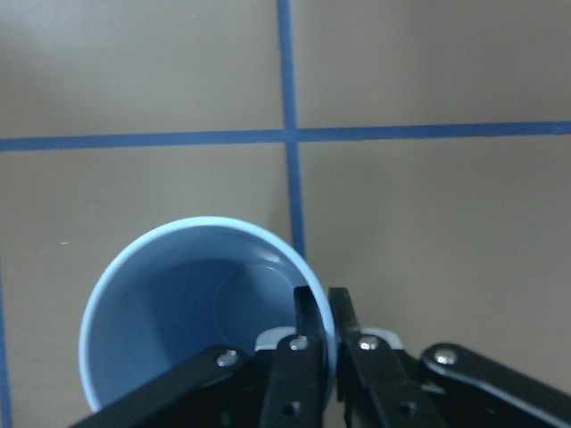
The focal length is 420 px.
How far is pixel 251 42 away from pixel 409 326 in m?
0.243

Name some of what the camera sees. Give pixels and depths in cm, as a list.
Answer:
- cup (179,312): 20.9 cm

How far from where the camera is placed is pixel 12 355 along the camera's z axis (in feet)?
1.080

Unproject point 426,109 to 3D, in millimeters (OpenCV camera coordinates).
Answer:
(99, -76, 308)

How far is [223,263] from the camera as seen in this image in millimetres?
225

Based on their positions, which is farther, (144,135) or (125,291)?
(144,135)

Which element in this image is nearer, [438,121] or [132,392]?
[132,392]

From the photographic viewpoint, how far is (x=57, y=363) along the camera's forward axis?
0.328 metres

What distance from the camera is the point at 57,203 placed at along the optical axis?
0.323m

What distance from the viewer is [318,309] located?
0.146 metres

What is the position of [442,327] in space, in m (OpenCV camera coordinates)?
(0.112, 0.086, 0.311)

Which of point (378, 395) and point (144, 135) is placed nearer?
point (378, 395)

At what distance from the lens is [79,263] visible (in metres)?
0.324

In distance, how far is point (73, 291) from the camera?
325 millimetres

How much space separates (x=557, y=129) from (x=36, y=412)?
1.492 ft

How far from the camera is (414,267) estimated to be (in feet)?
1.021

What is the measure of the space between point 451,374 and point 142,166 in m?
0.275

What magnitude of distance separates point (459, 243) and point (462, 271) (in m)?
0.021
